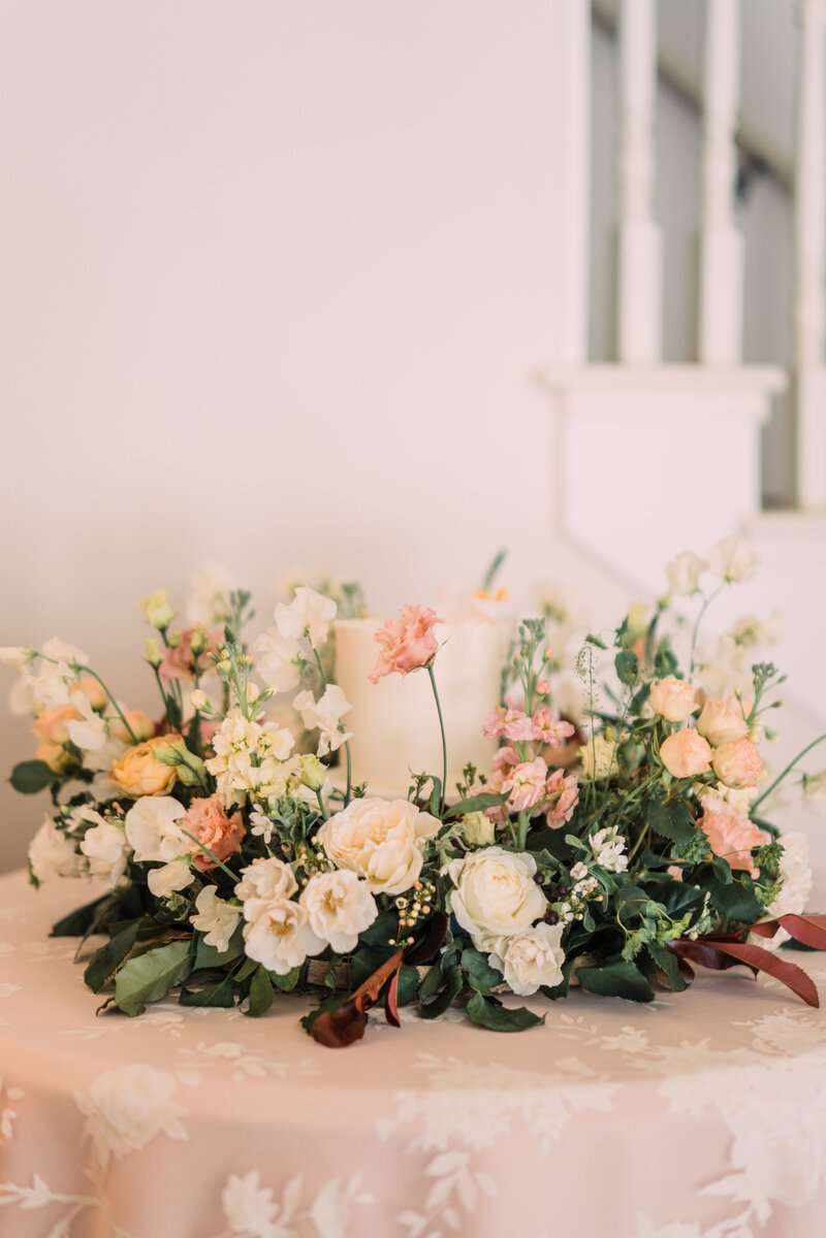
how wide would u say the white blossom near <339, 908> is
2.4 inches
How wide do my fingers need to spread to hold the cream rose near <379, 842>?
3.1 inches
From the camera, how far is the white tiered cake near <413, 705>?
43.1 inches
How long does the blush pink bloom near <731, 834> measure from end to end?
2.9 inches
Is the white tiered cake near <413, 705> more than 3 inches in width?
Yes
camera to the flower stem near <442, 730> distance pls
39.0 inches
